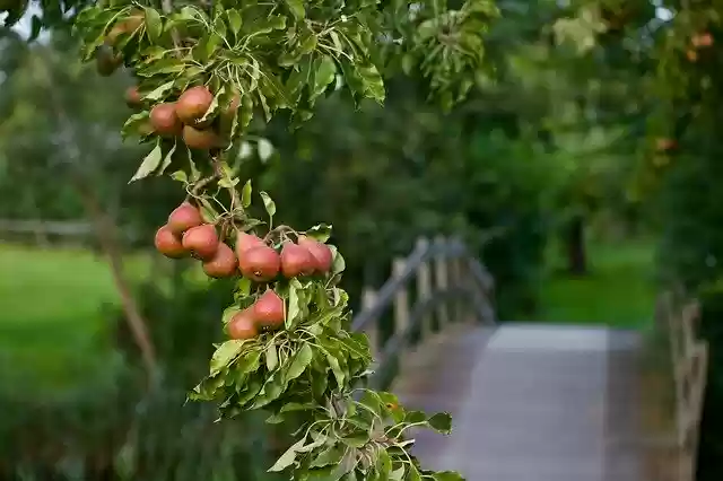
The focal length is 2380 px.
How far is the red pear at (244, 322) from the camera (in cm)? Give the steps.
Edges: (226, 327), (257, 327)
Physical size ≈ 4.4 cm
Size in pixels = 257 - 226 = 31 px
Distance from the camera = focal length * physical size / size in pixels = 2380 * 4.4 / 31 = 337.8 cm
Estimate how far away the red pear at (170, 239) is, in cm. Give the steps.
Edges: (158, 228), (182, 257)
Physical size ≈ 5.5 cm
Size in pixels = sqrt((182 - 158)^2 + (257 - 228)^2) = 38 px
Distance from the camera = focal length * physical size / size in pixels = 2380 * 5.5 / 38 = 344.5 cm
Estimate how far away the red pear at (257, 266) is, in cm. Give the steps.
Edges: (238, 263), (280, 263)
Physical size ≈ 5.9 cm
Size in pixels = 280 - 238 = 42 px
Distance from the camera = focal length * physical size / size in pixels = 2380 * 5.9 / 42 = 334.3 cm
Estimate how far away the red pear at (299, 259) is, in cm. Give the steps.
Edges: (290, 241), (290, 277)
Physical size ≈ 5.1 cm
Size in pixels = 277 - 241 = 36 px
Distance from the camera = focal length * physical size / size in pixels = 2380 * 5.1 / 36 = 337.2 cm
